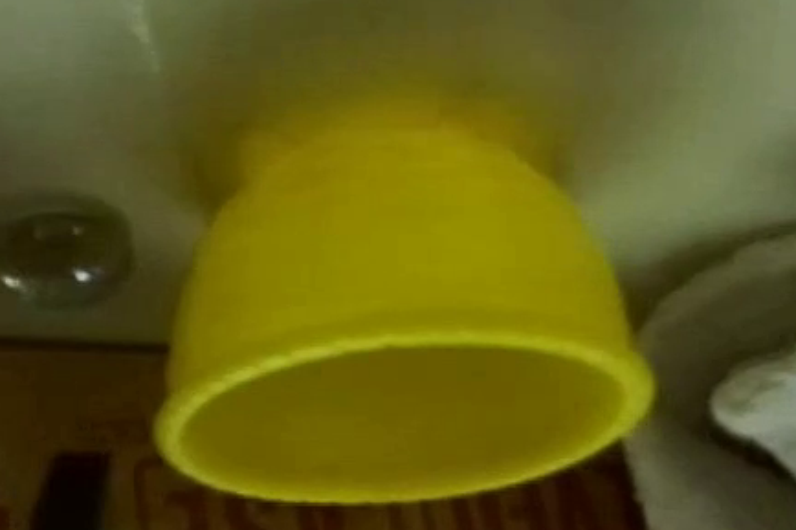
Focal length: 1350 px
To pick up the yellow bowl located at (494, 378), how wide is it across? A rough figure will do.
5 cm.
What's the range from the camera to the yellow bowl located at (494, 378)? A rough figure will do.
18 cm.
